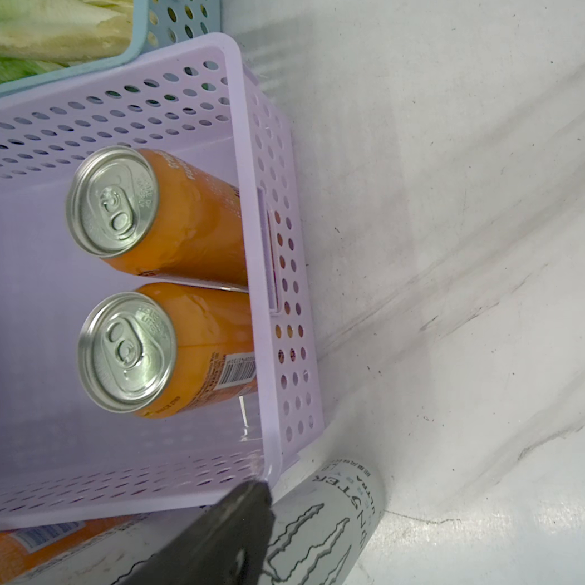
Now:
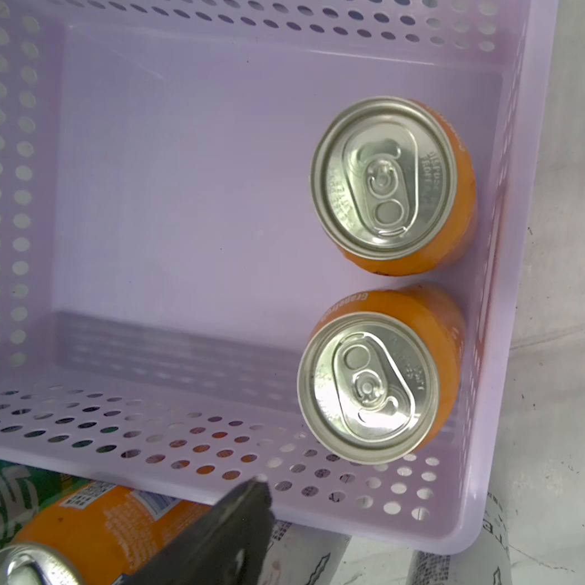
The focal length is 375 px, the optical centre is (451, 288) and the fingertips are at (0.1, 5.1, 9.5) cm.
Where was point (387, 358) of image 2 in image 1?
[135, 324]
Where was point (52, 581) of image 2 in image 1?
out of view
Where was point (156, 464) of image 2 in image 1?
[57, 504]
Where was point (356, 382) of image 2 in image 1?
[118, 350]
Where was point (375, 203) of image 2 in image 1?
[111, 219]
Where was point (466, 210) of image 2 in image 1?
[182, 204]
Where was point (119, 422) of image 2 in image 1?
[39, 493]
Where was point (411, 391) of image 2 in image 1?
[158, 343]
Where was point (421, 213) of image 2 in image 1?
[141, 214]
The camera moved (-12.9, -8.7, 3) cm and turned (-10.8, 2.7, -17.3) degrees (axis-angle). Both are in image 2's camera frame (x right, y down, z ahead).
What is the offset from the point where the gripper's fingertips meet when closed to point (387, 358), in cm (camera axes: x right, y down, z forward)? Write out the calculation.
In image 1: (135, 324)
Lens distortion: small
Corrected for the turn = (135, 324) rotated by (10.8, -2.7, 17.3) degrees = (110, 149)
Shift in x = 110 - 387 = -277 px
Pixels from centre = 110 - 451 = -341 px
Depth = (focal length * move right - pixels from centre * move ahead) / shift = (375 * (-12.9) - (-341) * 3) / (-277) = (-4837.5 - (-1023)) / (-277) = -3814.5 / (-277) = 13.8 cm
Right of the camera ≈ -2.4 cm
Down from the camera ≈ 2.4 cm
Offset = (right, down, depth) - fingertips = (-2.4, 2.4, 13.8) - (0.1, 5.1, 9.5) = (-2.5, -2.7, 4.3) cm
Would the fingertips close on that exact spot? no
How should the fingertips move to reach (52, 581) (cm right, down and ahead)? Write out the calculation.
In image 1: out of view, so can't triangulate
Depth by eye ≈ 15.9 cm
Right of the camera ≈ -17.0 cm
Down from the camera ≈ 11.7 cm
Offset = (right, down, depth) - fingertips = (-17.0, 11.7, 15.9) - (0.1, 5.1, 9.5) = (-17.1, 6.6, 6.4) cm
Would the fingertips close on that exact spot? no
